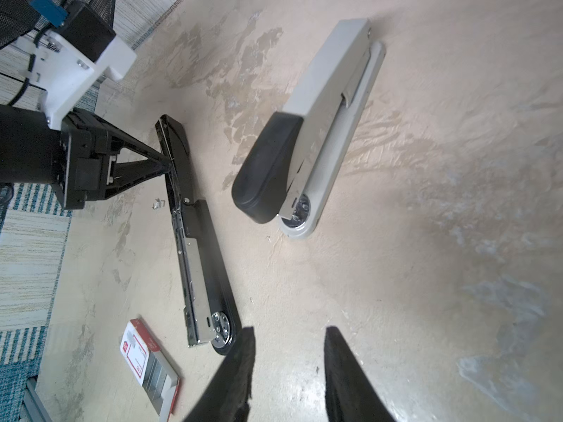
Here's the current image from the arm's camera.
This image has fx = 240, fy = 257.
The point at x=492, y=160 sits 5 inches from the camera.
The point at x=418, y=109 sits 6 inches from the camera.
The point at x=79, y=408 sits 15 inches from the camera.
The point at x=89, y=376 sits 15 inches from the camera.
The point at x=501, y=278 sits 5 inches from the camera.
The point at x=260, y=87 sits 10 inches from the camera.
